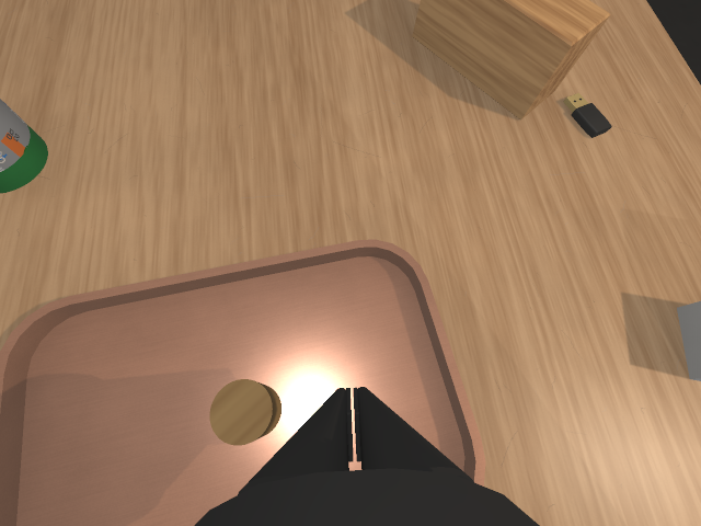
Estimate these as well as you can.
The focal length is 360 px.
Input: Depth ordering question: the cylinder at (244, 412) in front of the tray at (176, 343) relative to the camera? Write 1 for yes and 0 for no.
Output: 1
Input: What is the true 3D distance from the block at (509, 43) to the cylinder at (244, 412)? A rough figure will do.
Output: Somewhere around 10 inches.
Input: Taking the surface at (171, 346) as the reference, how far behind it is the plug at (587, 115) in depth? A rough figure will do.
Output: Around 3 inches, I think.
